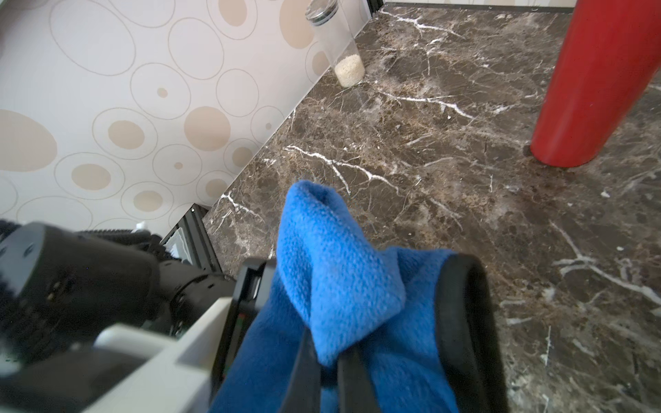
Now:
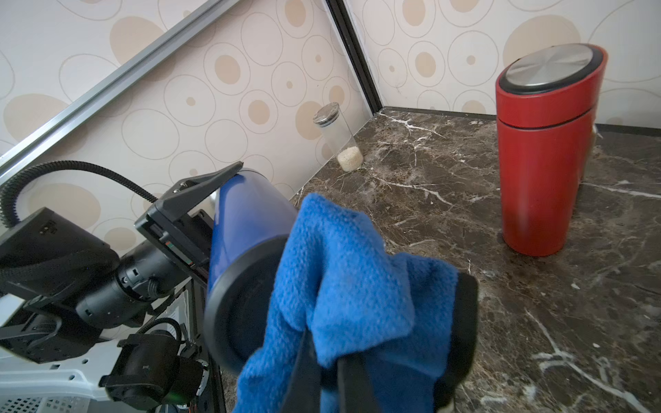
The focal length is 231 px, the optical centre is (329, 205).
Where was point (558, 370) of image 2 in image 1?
[579, 273]
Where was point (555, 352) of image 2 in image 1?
[577, 257]
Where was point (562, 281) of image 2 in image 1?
[591, 190]
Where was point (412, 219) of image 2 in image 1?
[426, 137]
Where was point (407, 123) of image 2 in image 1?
[417, 22]
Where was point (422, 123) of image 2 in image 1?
[436, 21]
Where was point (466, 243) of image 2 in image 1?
[488, 158]
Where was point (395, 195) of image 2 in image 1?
[406, 111]
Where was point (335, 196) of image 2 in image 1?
[334, 117]
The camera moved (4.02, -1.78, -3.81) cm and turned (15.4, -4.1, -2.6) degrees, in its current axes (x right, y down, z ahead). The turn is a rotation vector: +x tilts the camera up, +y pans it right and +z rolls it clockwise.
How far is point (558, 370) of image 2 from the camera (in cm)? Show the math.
Same point in image 1: (579, 273)
Lens distortion: small, but non-square pixels can throw off triangulation
Depth by eye ≈ 23.1 cm
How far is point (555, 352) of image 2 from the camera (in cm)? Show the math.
Same point in image 1: (577, 257)
Lens distortion: small, but non-square pixels can throw off triangulation
Depth by eye ≈ 23.9 cm
